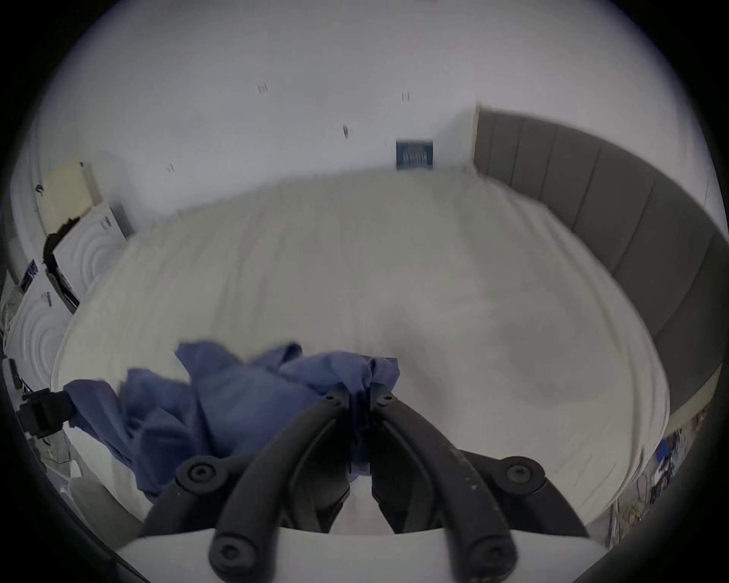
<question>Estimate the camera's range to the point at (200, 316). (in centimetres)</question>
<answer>32.8</answer>
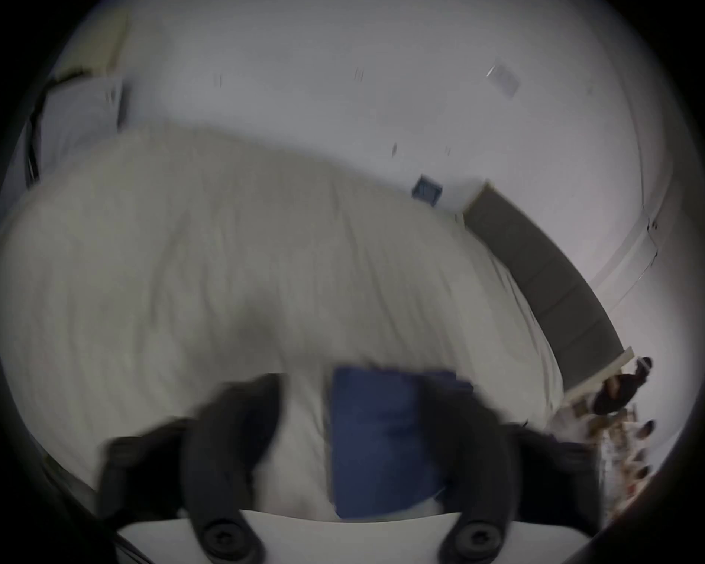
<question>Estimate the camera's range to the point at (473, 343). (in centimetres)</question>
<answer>40.0</answer>
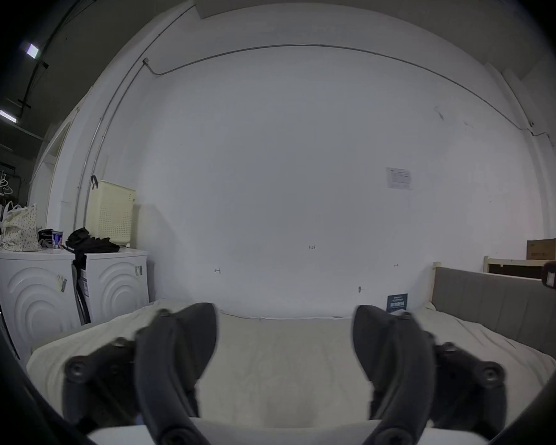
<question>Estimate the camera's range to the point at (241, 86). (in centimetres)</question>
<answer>136.2</answer>
